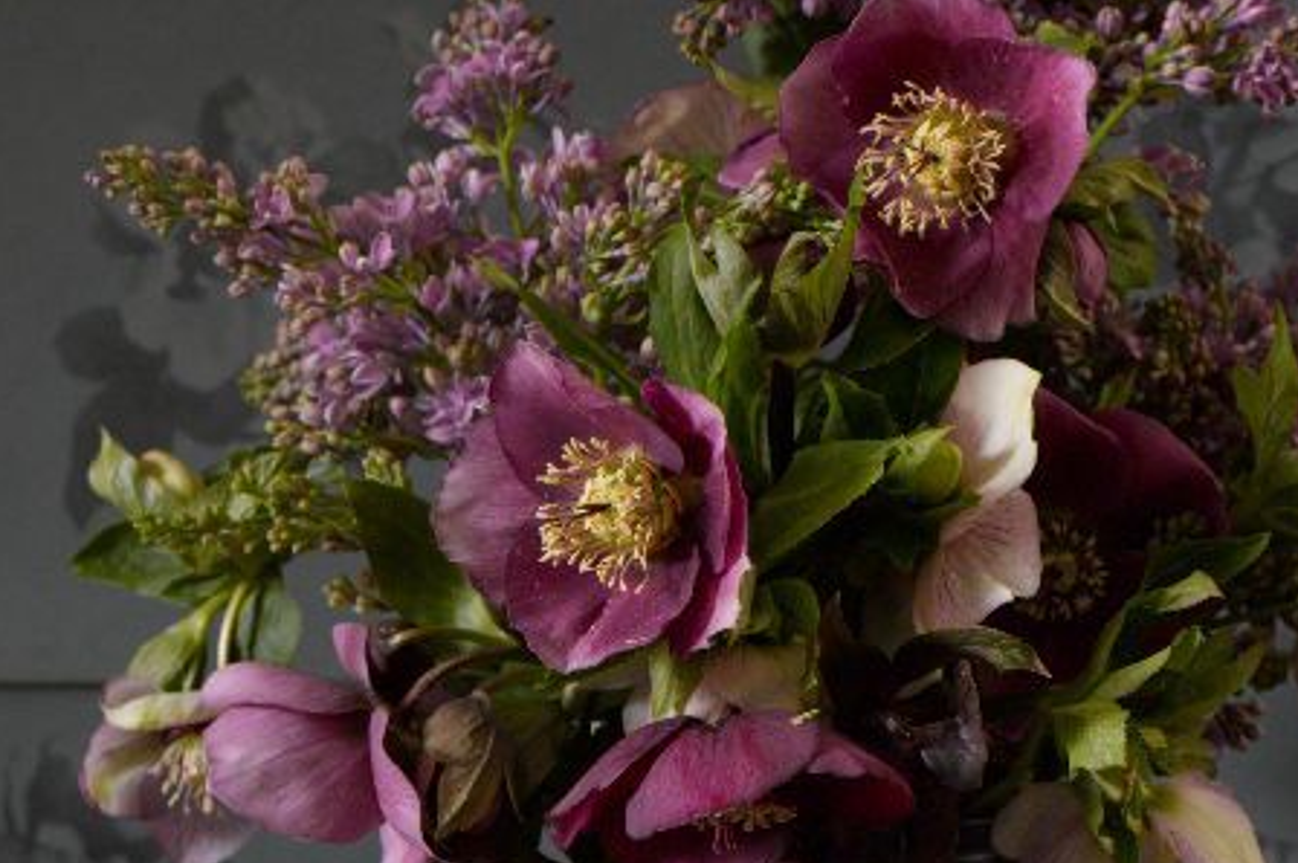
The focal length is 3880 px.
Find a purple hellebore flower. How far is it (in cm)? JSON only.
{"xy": [722, 797], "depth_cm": 77.8}
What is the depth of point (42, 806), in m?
1.09
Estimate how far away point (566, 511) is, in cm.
79.7
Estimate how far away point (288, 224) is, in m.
0.85
